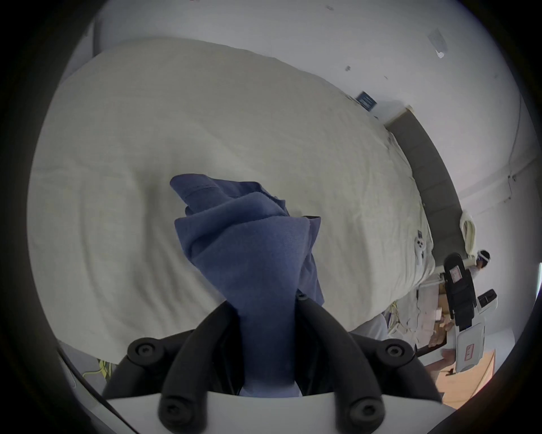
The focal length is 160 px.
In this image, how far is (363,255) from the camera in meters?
0.362

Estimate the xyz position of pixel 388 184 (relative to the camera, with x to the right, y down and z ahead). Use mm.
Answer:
(512, -145, 567)

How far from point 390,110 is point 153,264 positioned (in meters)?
1.650

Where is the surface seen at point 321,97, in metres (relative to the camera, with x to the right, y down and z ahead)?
(0.227, -0.539, 0.564)

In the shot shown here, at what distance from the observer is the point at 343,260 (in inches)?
12.83

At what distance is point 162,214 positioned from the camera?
0.636ft

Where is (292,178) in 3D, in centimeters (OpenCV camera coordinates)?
(4.2, -7.9, 31.7)

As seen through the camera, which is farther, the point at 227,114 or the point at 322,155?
the point at 322,155

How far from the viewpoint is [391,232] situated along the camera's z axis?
18.55 inches

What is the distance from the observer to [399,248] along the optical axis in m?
0.479

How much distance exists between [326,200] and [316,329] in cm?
31.7

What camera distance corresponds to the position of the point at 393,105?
32.64 inches

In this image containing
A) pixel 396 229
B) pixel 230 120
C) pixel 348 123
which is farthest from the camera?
pixel 348 123

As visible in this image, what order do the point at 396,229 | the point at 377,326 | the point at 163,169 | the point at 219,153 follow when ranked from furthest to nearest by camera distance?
the point at 396,229 → the point at 377,326 → the point at 219,153 → the point at 163,169

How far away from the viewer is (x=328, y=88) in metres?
0.677

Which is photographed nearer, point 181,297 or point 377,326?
point 181,297

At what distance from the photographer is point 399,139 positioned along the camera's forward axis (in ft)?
2.812

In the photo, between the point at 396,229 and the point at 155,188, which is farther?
the point at 396,229

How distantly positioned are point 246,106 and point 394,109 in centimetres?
135.7

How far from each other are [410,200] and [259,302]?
3.148ft

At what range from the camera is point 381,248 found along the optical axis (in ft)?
1.354

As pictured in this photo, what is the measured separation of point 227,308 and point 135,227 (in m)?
0.190

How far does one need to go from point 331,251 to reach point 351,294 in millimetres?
123
